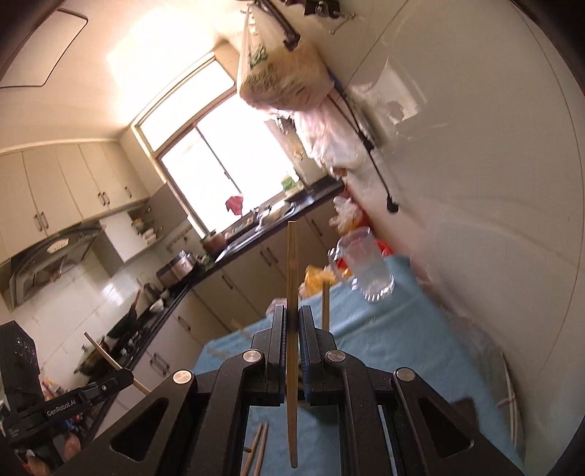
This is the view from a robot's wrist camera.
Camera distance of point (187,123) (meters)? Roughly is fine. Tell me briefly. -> Around 1.82 metres.
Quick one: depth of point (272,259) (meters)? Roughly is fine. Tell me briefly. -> Approximately 1.61 metres.
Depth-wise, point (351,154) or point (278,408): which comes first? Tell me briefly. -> The nearer one is point (278,408).
